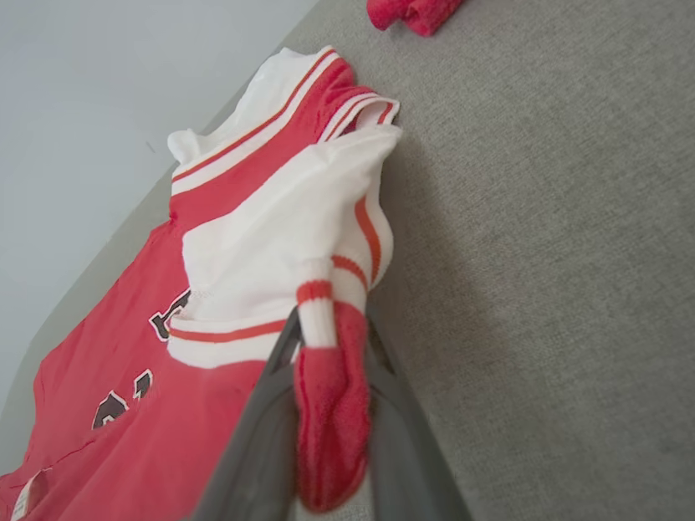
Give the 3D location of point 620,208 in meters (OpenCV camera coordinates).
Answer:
(0.076, -0.014, 0.114)

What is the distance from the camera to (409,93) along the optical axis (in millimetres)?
191

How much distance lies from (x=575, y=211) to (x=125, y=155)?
24.34 inches

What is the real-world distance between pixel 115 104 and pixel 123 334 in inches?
14.67

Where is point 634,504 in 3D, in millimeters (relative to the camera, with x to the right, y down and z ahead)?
(66, 56, 90)

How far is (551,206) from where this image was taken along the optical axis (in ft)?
0.419

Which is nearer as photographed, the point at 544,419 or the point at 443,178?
the point at 544,419

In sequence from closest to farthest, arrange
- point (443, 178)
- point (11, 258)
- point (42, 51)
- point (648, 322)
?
point (648, 322)
point (443, 178)
point (42, 51)
point (11, 258)

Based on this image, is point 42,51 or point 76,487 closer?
point 76,487

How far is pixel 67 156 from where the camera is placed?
0.569 m

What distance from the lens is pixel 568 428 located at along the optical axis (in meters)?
0.105

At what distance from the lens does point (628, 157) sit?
11.7cm

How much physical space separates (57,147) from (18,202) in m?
0.125

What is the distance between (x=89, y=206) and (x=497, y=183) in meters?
0.672

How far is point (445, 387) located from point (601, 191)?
0.075 m

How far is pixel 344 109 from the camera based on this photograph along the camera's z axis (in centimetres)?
18.3

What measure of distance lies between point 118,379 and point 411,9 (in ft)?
0.933

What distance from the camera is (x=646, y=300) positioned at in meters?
0.103

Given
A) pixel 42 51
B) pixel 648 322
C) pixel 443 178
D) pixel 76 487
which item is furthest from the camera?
pixel 42 51

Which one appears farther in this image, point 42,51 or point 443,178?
point 42,51

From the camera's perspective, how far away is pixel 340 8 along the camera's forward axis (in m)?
0.282

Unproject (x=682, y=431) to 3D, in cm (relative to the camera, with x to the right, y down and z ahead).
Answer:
(7.6, 3.9, 8.9)

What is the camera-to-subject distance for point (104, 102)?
0.528 metres
